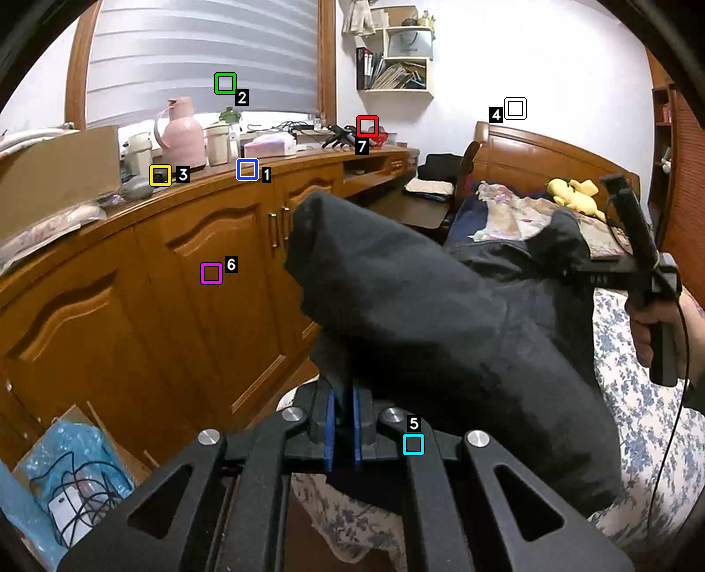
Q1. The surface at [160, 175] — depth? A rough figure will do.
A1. Along the camera's viewing axis, the surface at [160, 175] is 50 centimetres out.

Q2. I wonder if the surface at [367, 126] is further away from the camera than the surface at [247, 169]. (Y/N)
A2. Y

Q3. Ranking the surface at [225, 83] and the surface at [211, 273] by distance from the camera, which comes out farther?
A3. Given the surface at [225, 83] and the surface at [211, 273], the farther one from the lens is the surface at [225, 83].

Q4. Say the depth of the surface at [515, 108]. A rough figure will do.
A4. The camera sees the surface at [515, 108] at a depth of 126 centimetres.

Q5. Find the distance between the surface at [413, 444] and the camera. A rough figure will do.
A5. Along the camera's viewing axis, the surface at [413, 444] is 6 centimetres out.

